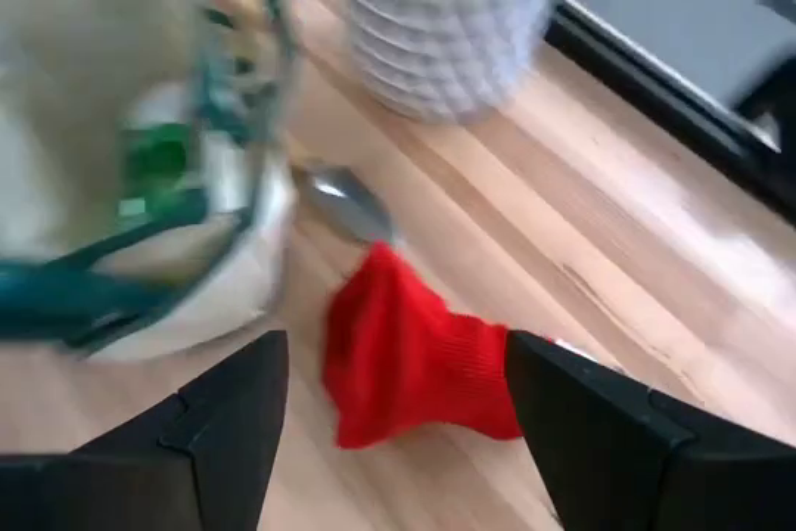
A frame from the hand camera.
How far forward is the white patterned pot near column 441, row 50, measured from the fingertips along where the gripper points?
19.6 centimetres
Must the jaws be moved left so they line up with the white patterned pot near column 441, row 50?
No
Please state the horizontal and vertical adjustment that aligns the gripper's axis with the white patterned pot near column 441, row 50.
Right by 3.5 centimetres, up by 7.5 centimetres
